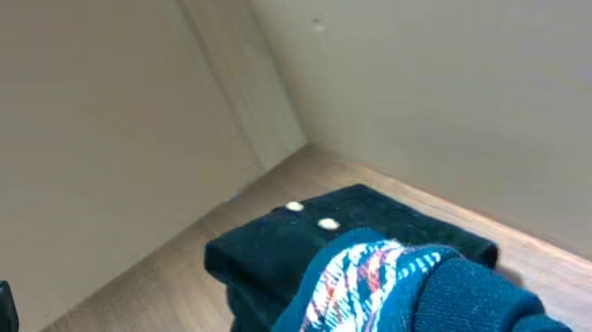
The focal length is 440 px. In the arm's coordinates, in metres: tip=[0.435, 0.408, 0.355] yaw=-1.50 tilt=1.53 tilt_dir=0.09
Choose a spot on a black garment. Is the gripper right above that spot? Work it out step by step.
Black garment: pixel (261, 254)
Where the gripper would land: below the picture
Error right in the picture: about -0.086 m
Error up in the picture: about 0.333 m
Picture right, in the arm's axes = (cos(yaw), sin(yaw)) = (cos(-1.50), sin(-1.50)) = (0.071, -0.997)
Picture up, in the arm's axes = (-sin(yaw), cos(yaw)) = (0.997, 0.071)
Move = error right * picture right + error up * picture up = -0.086 * (0.071, -0.997) + 0.333 * (0.997, 0.071) = (0.326, 0.109) m
Target = tip + move = (0.435, 0.408) + (0.326, 0.109) = (0.761, 0.517) m
Length of the move = sqrt(0.326^2 + 0.109^2) = 0.344 m
Lined up (within 0.02 m)? 0.344 >= 0.02, so no
